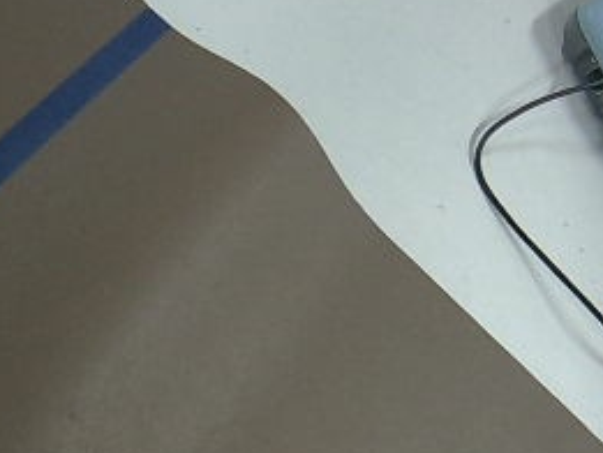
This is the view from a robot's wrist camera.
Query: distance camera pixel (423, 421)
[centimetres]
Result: 34.4 cm
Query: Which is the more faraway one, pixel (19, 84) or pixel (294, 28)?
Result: Pixel (294, 28)
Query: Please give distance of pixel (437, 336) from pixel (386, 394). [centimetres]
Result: 3.4 cm
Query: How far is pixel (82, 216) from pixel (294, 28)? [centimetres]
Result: 27.7 cm
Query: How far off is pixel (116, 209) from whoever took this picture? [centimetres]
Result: 31.5 cm
